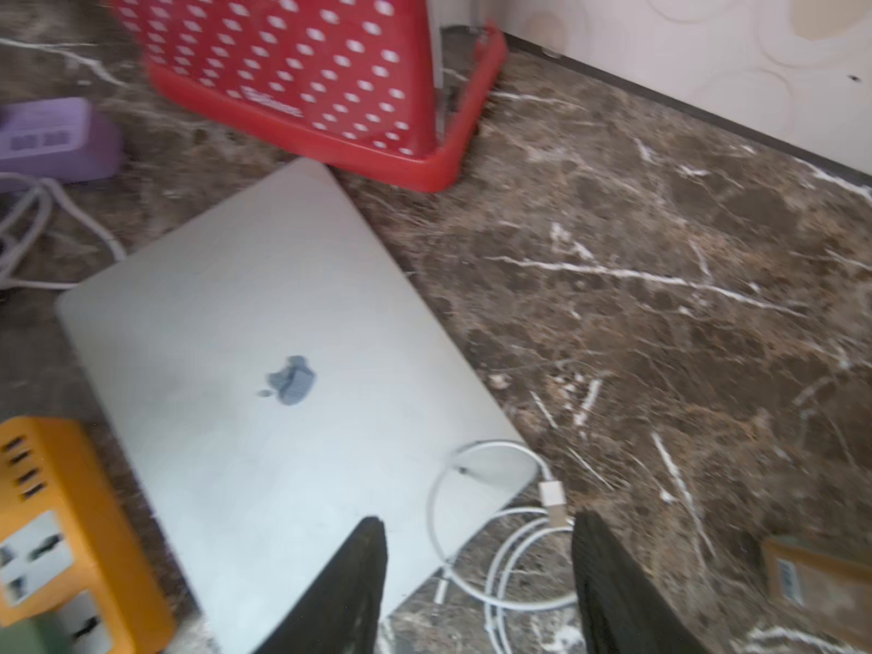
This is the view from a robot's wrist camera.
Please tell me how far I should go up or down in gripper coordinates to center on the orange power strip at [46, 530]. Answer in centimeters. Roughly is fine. 11 down
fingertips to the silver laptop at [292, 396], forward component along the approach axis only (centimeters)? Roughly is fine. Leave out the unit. 14
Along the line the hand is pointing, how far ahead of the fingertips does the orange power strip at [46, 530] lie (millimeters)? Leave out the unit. 75
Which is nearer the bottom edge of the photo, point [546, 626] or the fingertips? Point [546, 626]
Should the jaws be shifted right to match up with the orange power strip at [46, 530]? No
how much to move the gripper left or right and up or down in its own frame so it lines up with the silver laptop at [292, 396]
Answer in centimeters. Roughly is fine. 13 left, 7 down
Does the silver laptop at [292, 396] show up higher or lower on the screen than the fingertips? Higher
